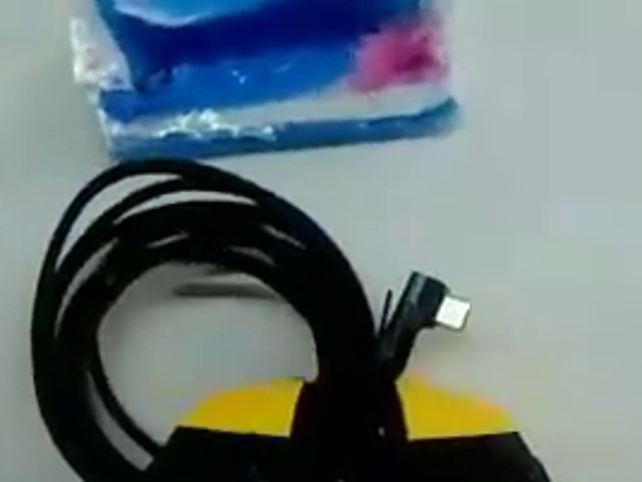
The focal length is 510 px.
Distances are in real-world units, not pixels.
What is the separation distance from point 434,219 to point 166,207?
0.079 m

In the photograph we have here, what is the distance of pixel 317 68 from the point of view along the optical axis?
0.164 meters

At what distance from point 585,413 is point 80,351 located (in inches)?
5.77

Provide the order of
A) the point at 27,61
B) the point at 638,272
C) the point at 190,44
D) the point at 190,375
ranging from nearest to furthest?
the point at 638,272 → the point at 190,375 → the point at 190,44 → the point at 27,61

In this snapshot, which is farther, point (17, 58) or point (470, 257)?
point (17, 58)

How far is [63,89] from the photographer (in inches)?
7.95

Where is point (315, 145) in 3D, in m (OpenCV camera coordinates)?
(-0.002, -0.031, 0.160)

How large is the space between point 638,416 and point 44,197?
21.6 cm

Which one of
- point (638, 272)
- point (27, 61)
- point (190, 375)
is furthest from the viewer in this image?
point (27, 61)

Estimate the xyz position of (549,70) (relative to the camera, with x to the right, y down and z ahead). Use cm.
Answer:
(7.7, -5.5, 15.1)

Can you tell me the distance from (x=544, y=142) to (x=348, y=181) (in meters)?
0.063

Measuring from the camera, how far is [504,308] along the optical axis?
131 mm

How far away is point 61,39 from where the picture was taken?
217 mm

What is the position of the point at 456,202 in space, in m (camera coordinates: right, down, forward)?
(0.039, -0.010, 0.144)

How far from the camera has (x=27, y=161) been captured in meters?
0.191

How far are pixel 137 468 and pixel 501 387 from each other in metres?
0.104

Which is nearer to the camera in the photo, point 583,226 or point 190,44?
point 583,226

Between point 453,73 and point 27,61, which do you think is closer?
point 453,73

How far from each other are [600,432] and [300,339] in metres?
0.086

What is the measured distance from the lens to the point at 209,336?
147 millimetres

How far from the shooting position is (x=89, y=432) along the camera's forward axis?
0.444 ft

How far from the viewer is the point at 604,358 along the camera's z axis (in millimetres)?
119

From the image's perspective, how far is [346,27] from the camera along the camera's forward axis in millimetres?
164
